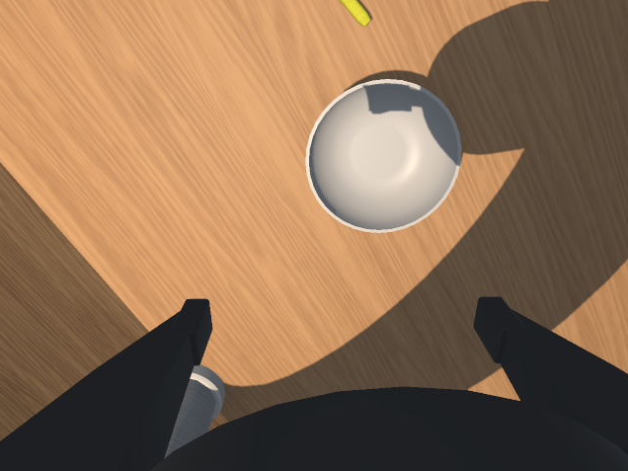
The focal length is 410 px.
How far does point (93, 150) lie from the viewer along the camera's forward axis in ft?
1.348

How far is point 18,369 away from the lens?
5.051 ft

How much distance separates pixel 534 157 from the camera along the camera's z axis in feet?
1.331

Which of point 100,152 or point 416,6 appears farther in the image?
point 100,152

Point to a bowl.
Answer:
[383,155]

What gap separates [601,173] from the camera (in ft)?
1.347

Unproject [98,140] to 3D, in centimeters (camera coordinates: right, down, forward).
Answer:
(-21.3, -9.3, 40.7)

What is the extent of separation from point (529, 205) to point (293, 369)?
1.080ft

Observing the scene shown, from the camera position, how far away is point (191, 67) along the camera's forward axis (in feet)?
1.243

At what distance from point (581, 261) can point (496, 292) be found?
9.4cm

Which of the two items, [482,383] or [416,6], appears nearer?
[416,6]

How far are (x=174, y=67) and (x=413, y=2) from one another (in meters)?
0.219

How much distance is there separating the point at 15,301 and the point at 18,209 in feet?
1.157

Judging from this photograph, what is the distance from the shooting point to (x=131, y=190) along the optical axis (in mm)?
427

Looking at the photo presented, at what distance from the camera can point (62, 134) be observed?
0.405 meters

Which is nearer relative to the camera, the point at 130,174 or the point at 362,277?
the point at 130,174

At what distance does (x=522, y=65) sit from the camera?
14.69 inches

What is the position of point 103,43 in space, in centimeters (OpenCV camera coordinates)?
(-19.0, -17.2, 37.2)
